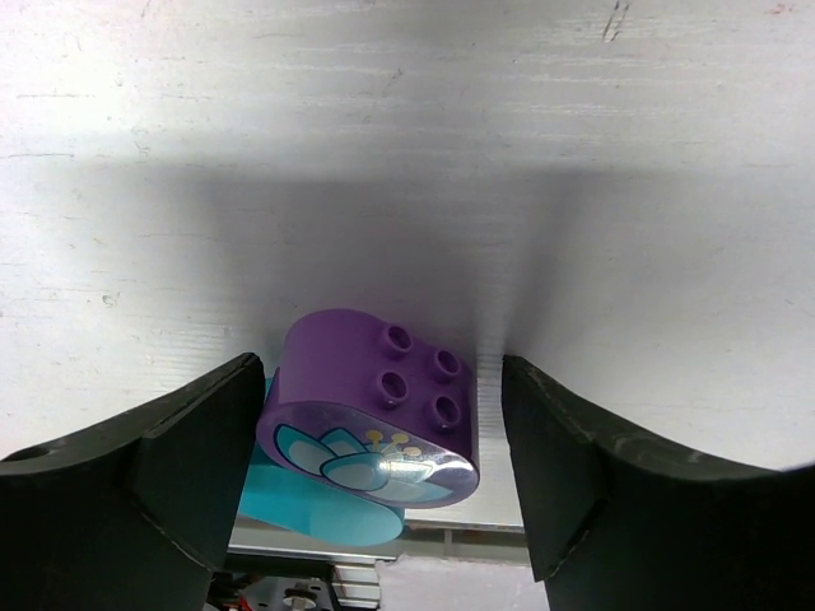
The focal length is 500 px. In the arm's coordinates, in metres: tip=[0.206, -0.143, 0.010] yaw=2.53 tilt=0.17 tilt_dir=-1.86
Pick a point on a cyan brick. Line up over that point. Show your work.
Cyan brick: pixel (306, 503)
Going straight down, the gripper lands at: (379, 366)
Error right in the image ≈ -0.021 m
Error up in the image ≈ -0.031 m
Image right, in the arm's axes = (cos(yaw), sin(yaw)) = (cos(2.53), sin(2.53)) = (-0.819, 0.574)
Image up, in the arm's axes = (-sin(yaw), cos(yaw)) = (-0.574, -0.819)
Move = error right × image right + error up × image up = -0.021 × (-0.819, 0.574) + (-0.031) × (-0.574, -0.819) = (0.035, 0.013) m
New position = tip + move = (0.206, -0.143) + (0.035, 0.013) = (0.241, -0.130) m
Length of the move = √(0.035² + 0.013²) = 0.037 m
Lined up to begin with (within 0.02 m)? 0.037 ≥ 0.02, so no
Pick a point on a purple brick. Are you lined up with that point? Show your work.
Purple brick: pixel (369, 407)
Going straight down, the gripper lands at: (379, 366)
Error right in the image ≈ 0.000 m
Error up in the image ≈ 0.019 m, after correcting for the viewing angle (in raw pixels, the point is below the landing spot)
Image right, in the arm's axes = (cos(yaw), sin(yaw)) = (cos(2.53), sin(2.53)) = (-0.819, 0.574)
Image up, in the arm's axes = (-sin(yaw), cos(yaw)) = (-0.574, -0.819)
Move = error right × image right + error up × image up = 0.000 × (-0.819, 0.574) + 0.019 × (-0.574, -0.819) = (-0.011, -0.016) m
New position = tip + move = (0.206, -0.143) + (-0.011, -0.016) = (0.195, -0.159) m
Length of the move = √((-0.011)² + (-0.016)²) = 0.019 m
Lined up (within 0.02 m)? 0.019 < 0.02, so yes
